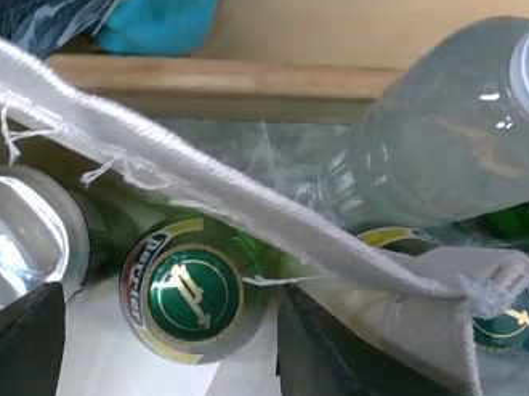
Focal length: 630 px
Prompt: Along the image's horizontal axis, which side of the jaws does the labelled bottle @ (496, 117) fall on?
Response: Right.

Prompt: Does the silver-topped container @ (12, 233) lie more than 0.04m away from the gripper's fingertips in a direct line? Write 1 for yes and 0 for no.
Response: 1

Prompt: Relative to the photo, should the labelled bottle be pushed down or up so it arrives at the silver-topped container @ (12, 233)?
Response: Down.

